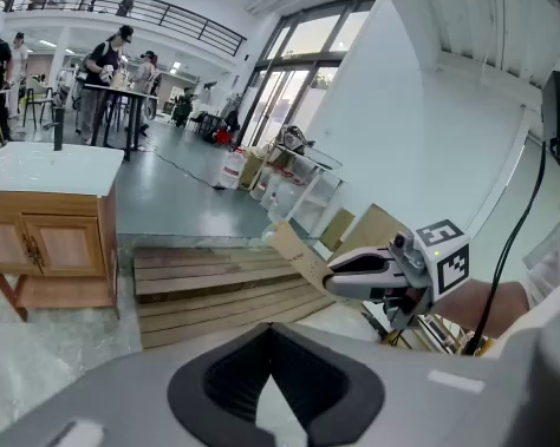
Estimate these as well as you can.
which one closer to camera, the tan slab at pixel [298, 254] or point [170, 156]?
The tan slab at pixel [298, 254]
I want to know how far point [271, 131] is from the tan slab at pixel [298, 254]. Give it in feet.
13.1 feet
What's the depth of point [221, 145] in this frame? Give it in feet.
14.4 feet
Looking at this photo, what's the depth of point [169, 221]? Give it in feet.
3.8 feet
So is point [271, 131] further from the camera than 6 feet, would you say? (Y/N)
Y
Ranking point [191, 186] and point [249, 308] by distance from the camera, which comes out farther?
Point [191, 186]
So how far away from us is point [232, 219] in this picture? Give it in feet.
5.3 feet
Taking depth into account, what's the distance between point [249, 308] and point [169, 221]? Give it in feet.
2.8 feet
